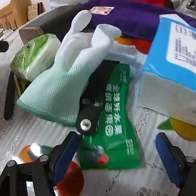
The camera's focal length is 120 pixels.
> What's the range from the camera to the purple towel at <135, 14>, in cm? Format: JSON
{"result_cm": 29}
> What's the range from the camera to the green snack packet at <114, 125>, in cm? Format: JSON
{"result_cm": 12}
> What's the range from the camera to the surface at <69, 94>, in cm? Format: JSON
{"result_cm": 11}
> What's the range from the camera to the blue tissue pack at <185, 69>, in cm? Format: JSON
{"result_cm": 9}
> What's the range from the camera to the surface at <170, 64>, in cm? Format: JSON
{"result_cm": 9}
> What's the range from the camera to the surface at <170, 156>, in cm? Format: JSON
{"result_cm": 7}
